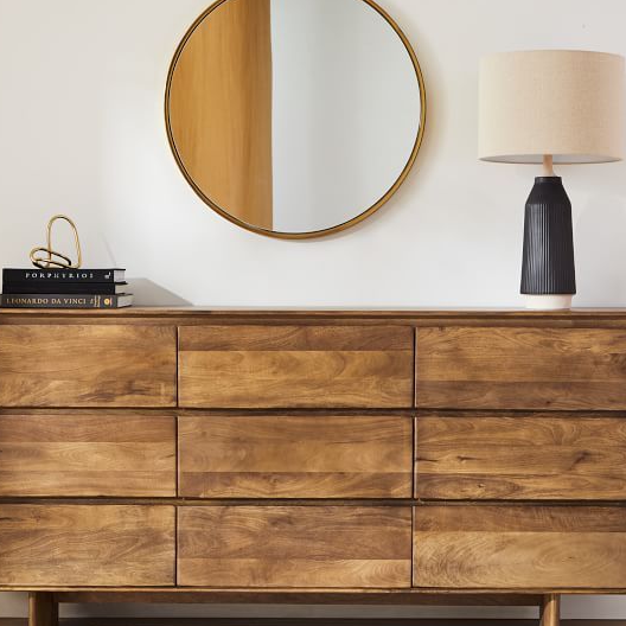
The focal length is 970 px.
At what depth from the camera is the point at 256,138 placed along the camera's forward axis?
8.95 feet

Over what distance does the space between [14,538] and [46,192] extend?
965 millimetres

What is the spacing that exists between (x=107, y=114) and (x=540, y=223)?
1.23 meters

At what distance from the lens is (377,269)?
109 inches

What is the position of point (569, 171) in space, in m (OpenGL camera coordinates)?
(0.72, 0.40, -2.76)

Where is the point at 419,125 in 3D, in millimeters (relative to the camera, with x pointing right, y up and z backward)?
(294, 520, -2724)

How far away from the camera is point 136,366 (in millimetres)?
2406

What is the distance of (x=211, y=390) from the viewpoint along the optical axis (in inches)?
94.7

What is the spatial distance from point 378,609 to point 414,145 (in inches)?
52.1

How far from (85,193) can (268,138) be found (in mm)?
539

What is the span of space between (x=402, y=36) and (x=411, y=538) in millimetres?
1357

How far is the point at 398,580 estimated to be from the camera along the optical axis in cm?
242

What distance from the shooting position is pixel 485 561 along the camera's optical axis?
2.42 m

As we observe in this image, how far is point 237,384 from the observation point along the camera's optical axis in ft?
7.88

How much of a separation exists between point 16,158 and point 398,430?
1.32m

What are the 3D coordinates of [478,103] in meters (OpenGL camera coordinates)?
(0.45, 0.57, -2.68)

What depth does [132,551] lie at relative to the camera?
2410mm

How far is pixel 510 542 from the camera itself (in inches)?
95.2
